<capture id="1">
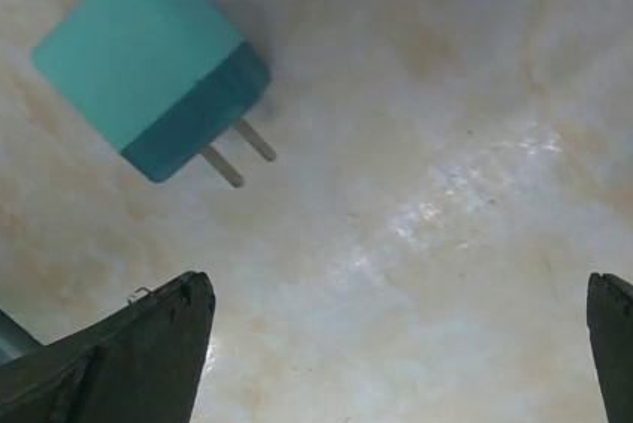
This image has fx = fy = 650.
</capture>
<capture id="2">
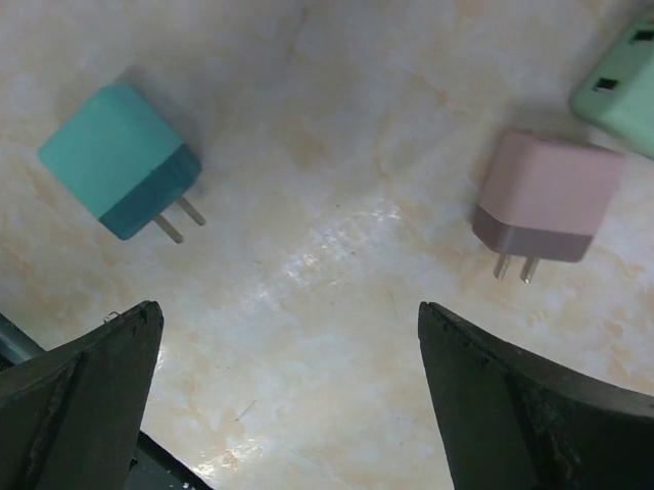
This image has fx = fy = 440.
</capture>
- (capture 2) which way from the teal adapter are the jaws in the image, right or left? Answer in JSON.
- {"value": "right"}
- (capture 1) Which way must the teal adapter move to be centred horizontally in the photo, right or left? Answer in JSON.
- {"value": "right"}
